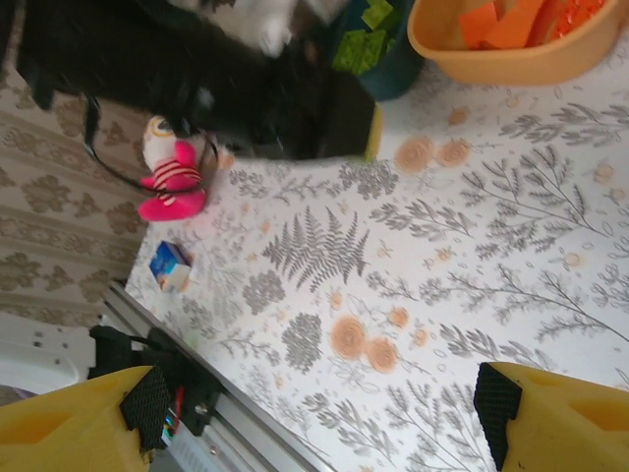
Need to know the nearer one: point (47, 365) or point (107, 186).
point (47, 365)
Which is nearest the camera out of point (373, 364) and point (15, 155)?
point (373, 364)
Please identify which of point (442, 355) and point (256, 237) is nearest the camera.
point (442, 355)
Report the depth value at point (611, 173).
approximately 0.275 meters
